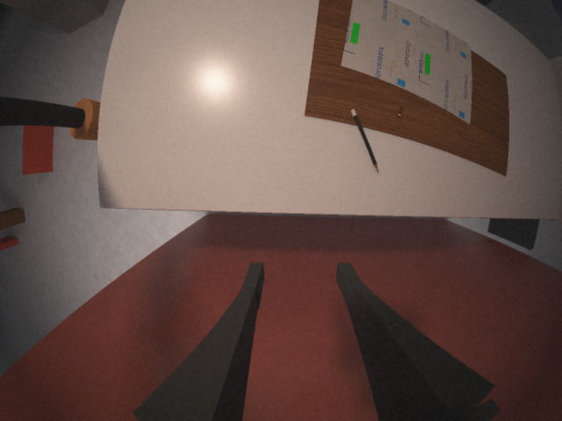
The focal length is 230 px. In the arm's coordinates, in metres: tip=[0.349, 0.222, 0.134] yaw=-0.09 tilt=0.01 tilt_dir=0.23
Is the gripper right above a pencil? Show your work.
Pencil: pixel (364, 139)
Spot straight below the gripper: (290, 208)
Gap right in the image: about 0.120 m
Gap up in the image: about 0.117 m
Image right, in the arm's axes = (cos(yaw), sin(yaw)) = (cos(-0.09), sin(-0.09)) = (0.996, -0.090)
Image up, in the arm's axes = (-sin(yaw), cos(yaw)) = (0.090, 0.996)
Move = gap right * image right + gap up * image up = 0.120 * (0.996, -0.090) + 0.117 * (0.090, 0.996) = (0.130, 0.106) m
New position = tip + move = (0.349, 0.222) + (0.130, 0.106) = (0.479, 0.328) m
Length of the move = sqrt(0.130^2 + 0.106^2) = 0.168 m
Lined up (within 0.02 m)? 0.168 >= 0.02, so no
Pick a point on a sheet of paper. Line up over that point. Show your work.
Sheet of paper: pixel (409, 54)
Spot straight below the gripper: (290, 208)
Gap right in the image: about 0.226 m
Gap up in the image: about 0.299 m
Image right, in the arm's axes = (cos(yaw), sin(yaw)) = (cos(-0.09), sin(-0.09)) = (0.996, -0.090)
Image up, in the arm's axes = (-sin(yaw), cos(yaw)) = (0.090, 0.996)
Move = gap right * image right + gap up * image up = 0.226 * (0.996, -0.090) + 0.299 * (0.090, 0.996) = (0.252, 0.277) m
New position = tip + move = (0.349, 0.222) + (0.252, 0.277) = (0.601, 0.499) m
Length of the move = sqrt(0.252^2 + 0.277^2) = 0.374 m
Lined up to begin with (within 0.02 m)? 0.374 >= 0.02, so no
